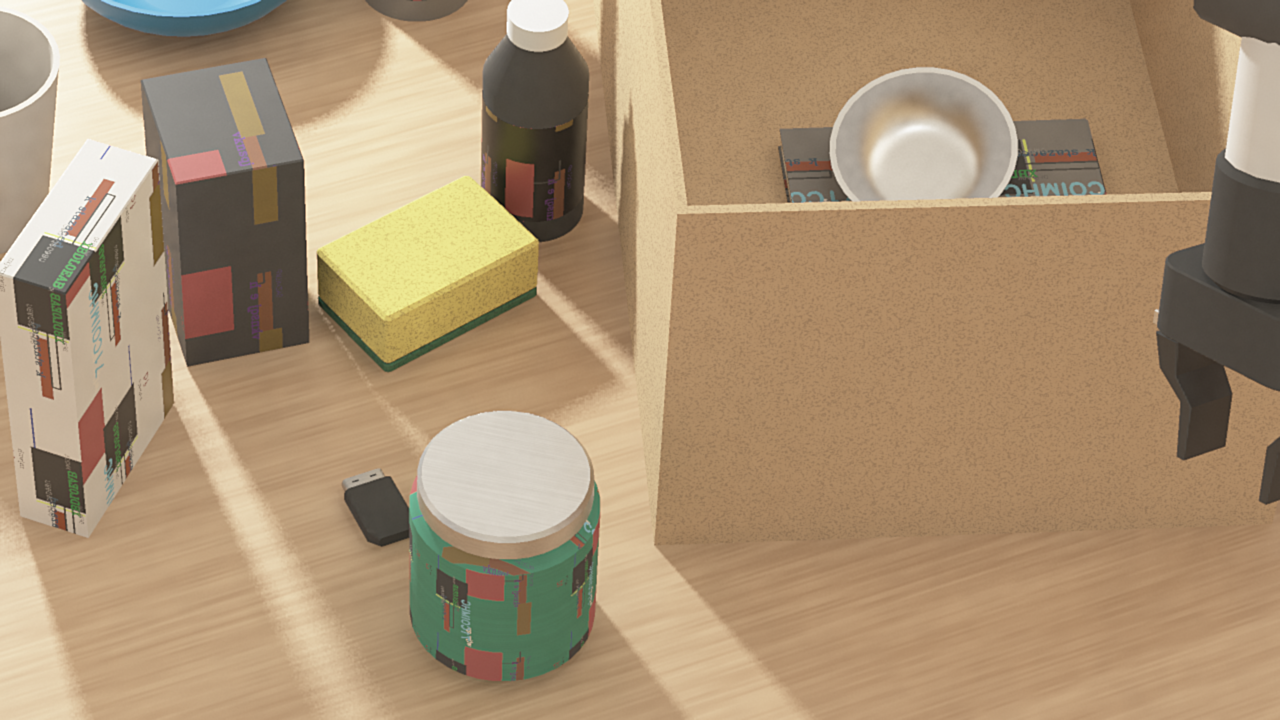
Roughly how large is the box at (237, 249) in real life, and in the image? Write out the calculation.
Real span ≈ 14.5 cm
Edge pixels: (211, 67), (253, 353)
Apparent span = √((253 − 211)² + (353 − 67)²) = 289 px
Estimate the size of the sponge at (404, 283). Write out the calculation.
Real span ≈ 10.4 cm
Edge pixels: (334, 320), (520, 224)
Apparent span = √((520 − 334)² + (320 − 224)²) = 209 px
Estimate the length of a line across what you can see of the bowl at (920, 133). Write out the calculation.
Real span ≈ 9.4 cm
Edge pixels: (831, 135), (1015, 131)
Apparent span = √((1015 − 831)² + (135 − 131)²) = 184 px
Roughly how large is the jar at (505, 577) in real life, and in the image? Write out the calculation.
Real span ≈ 12.4 cm
Edge pixels: (505, 411), (505, 680)
Apparent span = 680 − 411 = 269 px
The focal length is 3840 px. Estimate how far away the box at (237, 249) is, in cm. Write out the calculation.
Depth = focal length × real span ÷ apparent span = 3840 × 14.5 ÷ 289 = 192.7 cm
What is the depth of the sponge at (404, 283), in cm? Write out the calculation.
Depth = focal length × real span ÷ apparent span = 3840 × 10.4 ÷ 209 = 191.1 cm
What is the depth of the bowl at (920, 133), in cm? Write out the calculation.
Depth = focal length × real span ÷ apparent span = 3840 × 9.4 ÷ 184 = 196.2 cm
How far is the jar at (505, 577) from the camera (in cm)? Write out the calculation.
Depth = focal length × real span ÷ apparent span = 3840 × 12.4 ÷ 269 = 177.0 cm
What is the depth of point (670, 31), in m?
2.080
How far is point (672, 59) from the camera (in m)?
2.064
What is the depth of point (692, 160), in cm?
201.0
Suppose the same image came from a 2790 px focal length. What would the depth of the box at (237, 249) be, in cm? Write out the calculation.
Depth = focal length × real span ÷ apparent span = 2790 × 14.5 ÷ 289 = 140.0 cm
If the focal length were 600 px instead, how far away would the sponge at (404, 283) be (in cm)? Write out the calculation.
Depth = focal length × real span ÷ apparent span = 600 × 10.4 ÷ 209 = 29.9 cm
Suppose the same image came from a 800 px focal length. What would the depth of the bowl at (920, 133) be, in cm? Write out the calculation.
Depth = focal length × real span ÷ apparent span = 800 × 9.4 ÷ 184 = 40.9 cm
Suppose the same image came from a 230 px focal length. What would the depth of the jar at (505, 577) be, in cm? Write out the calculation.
Depth = focal length × real span ÷ apparent span = 230 × 12.4 ÷ 269 = 10.6 cm
